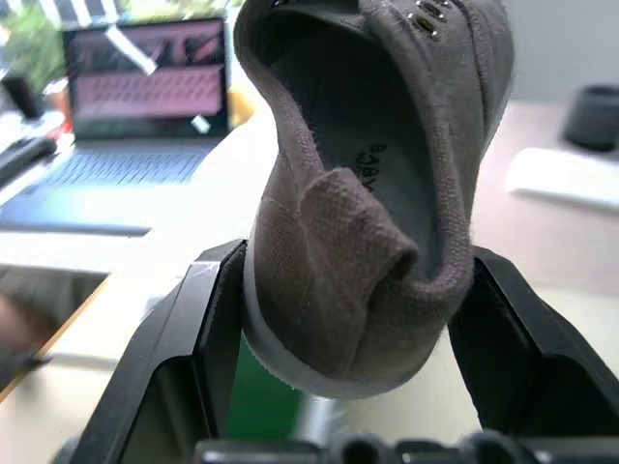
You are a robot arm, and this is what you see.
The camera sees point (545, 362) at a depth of 6.1 cm.
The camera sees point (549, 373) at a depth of 6.2 cm.
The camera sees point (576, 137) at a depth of 42.9 cm.
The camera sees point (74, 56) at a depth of 63.2 cm.
